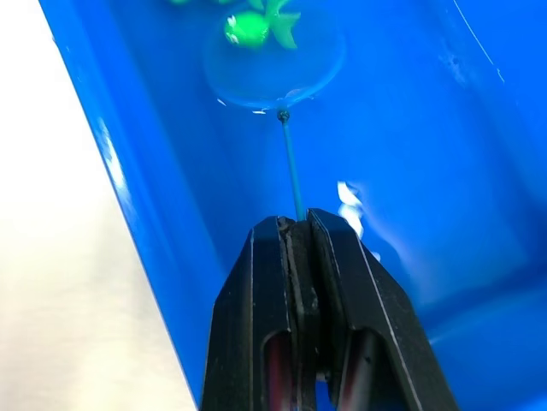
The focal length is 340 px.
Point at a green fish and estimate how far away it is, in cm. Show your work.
Position in the image: (248, 29)
Endpoints: (226, 22), (294, 24)
Size in the image = sqrt((294 - 226)^2 + (24 - 22)^2) = 68 px
Physical size ≈ 3.2 cm
Depth = focal length * physical size / size in the image = 340 * 3.2 / 68 = 16.0 cm
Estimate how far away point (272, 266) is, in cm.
6.5
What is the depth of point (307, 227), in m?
0.083
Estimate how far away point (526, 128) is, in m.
0.160
